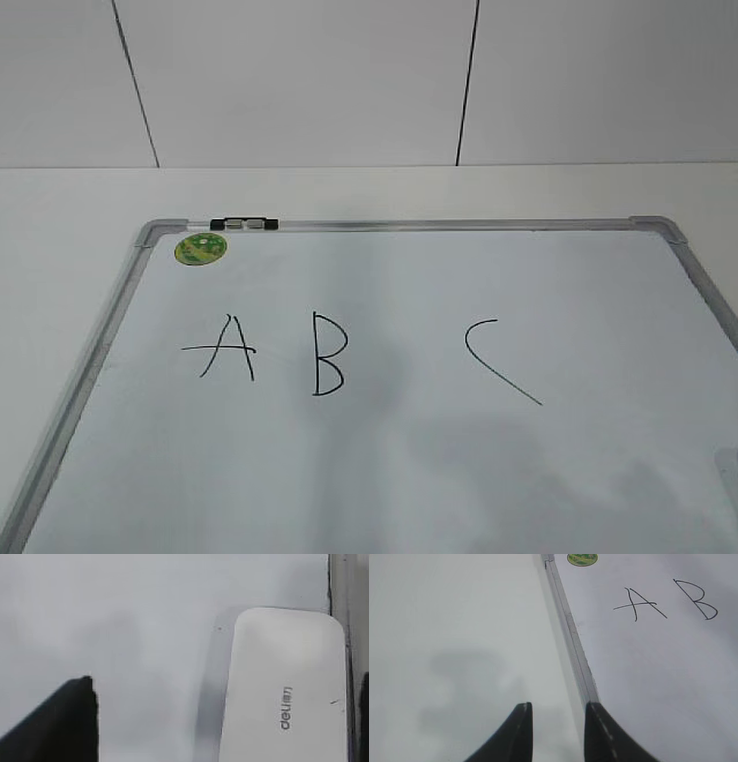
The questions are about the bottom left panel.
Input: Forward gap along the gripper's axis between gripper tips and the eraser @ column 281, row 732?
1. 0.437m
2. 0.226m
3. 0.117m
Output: 3. 0.117m
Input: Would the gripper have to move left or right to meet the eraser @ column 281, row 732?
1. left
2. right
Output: 2. right
